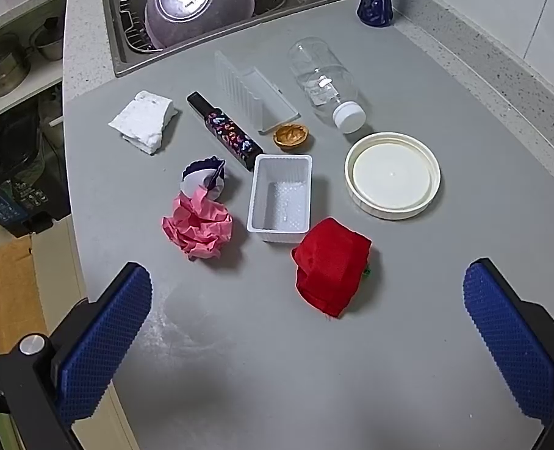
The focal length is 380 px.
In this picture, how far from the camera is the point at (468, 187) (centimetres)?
35.1 centimetres from the camera.

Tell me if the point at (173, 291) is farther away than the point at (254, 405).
Yes.

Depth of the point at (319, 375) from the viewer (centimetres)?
Roughly 28.7 centimetres.

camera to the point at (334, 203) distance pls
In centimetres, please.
About 35.8 centimetres.

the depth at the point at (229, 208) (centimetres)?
Looks like 36.6 centimetres.

